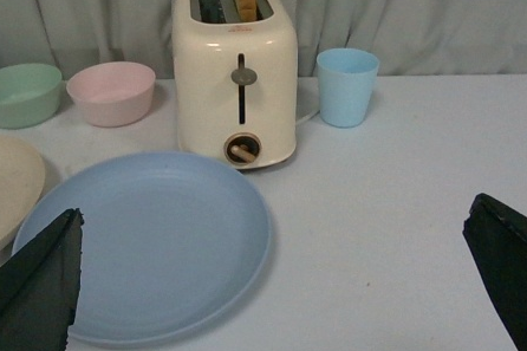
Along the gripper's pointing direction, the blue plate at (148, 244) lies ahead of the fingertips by 24.0 centimeters.
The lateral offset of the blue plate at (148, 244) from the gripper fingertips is 7.3 centimeters to the left.
